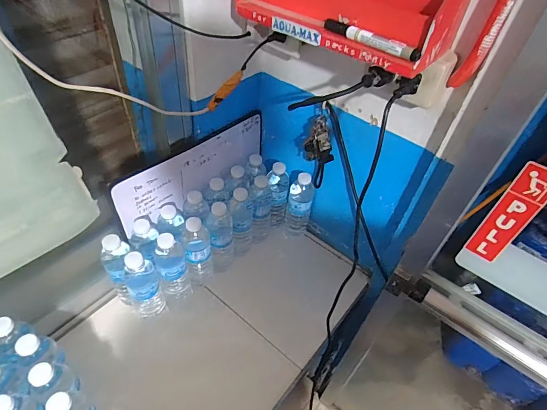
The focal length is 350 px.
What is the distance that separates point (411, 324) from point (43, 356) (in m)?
1.67

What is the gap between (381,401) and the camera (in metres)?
1.46

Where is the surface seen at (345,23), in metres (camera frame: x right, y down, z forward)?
(0.099, -0.250, 0.483)

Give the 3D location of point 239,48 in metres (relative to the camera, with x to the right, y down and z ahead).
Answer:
(-0.065, -0.297, 0.665)

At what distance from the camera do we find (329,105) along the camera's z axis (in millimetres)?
707

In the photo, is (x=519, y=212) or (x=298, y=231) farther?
(x=298, y=231)

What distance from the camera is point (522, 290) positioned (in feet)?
1.99

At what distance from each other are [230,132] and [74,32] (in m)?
0.37

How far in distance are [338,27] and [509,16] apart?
0.21 meters

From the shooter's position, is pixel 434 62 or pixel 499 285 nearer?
pixel 434 62

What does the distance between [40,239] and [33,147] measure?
0.597ft

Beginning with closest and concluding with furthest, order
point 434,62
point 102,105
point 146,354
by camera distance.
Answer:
point 434,62 < point 146,354 < point 102,105

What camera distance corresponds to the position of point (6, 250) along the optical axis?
566 mm

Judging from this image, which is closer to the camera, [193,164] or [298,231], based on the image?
[193,164]

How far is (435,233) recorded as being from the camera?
664 mm

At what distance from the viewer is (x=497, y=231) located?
573 millimetres

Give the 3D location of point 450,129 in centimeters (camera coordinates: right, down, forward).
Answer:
(28.2, -12.1, 55.9)

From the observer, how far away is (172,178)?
2.405 ft

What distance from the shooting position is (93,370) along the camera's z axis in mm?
690

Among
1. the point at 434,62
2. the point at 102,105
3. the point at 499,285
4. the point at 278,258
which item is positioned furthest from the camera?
the point at 278,258

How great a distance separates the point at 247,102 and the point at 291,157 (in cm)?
17.7

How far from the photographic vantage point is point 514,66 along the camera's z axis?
464 mm

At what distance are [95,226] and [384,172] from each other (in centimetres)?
67.2
